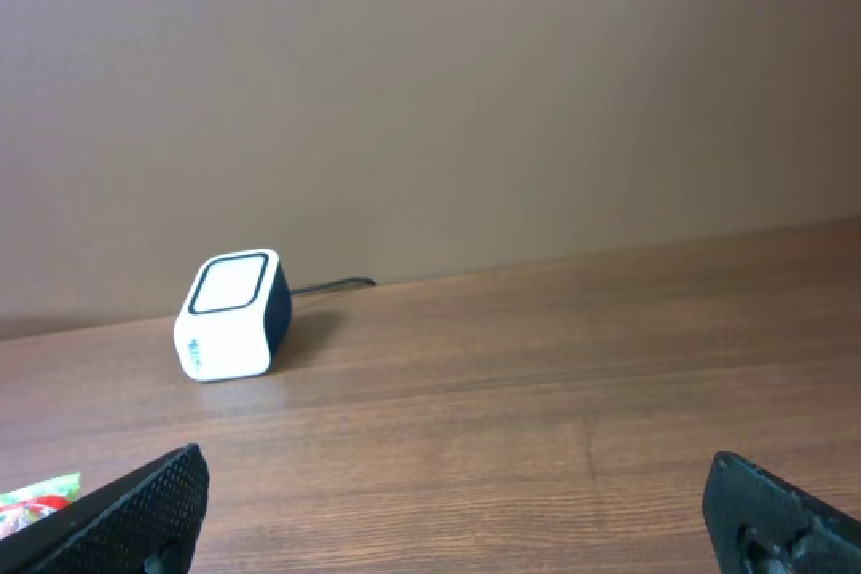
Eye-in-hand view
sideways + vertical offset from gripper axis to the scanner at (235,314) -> 20.8 centimeters to the left and 15.4 centimeters down
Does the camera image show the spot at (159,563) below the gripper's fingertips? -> yes
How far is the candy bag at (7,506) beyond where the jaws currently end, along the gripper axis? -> about 17.6 centimeters
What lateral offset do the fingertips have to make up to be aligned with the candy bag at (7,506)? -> 30.1 centimeters to the left
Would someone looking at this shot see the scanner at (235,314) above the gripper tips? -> yes
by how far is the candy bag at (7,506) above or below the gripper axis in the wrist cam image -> 20.5 centimeters down
